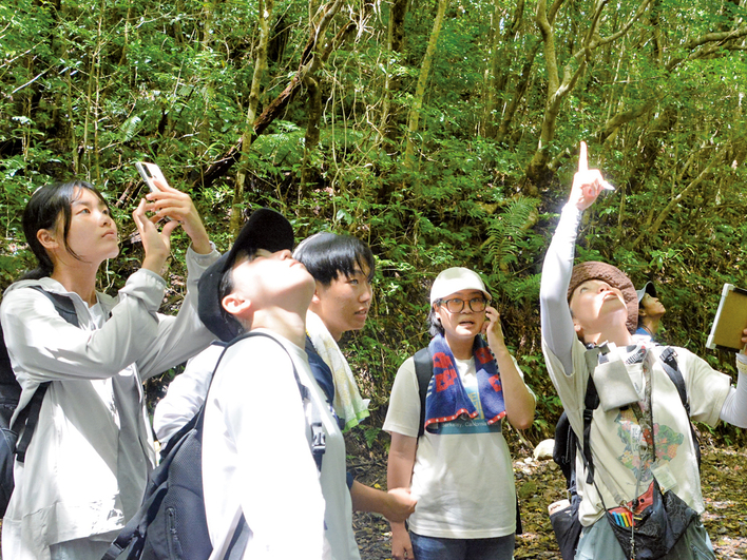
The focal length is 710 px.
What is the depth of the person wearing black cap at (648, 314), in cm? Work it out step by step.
Edges: (651, 281), (650, 337)
Physical span ≈ 32.0 cm
Apparent span = √((651 - 650)² + (337 - 281)²) = 56 px
Depth = focal length · physical span / apparent span = 710 · 32.0 / 56 = 405.7 cm
